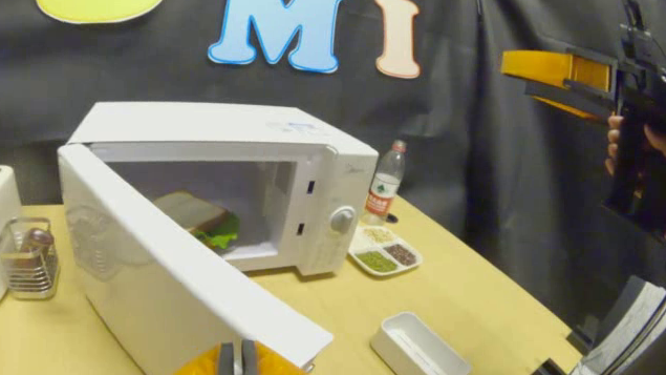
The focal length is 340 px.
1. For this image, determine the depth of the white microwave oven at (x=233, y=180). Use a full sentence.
The white microwave oven at (x=233, y=180) has a depth from the camera of 653 mm.
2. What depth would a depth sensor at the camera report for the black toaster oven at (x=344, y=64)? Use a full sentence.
The camera can't see the black toaster oven from here.
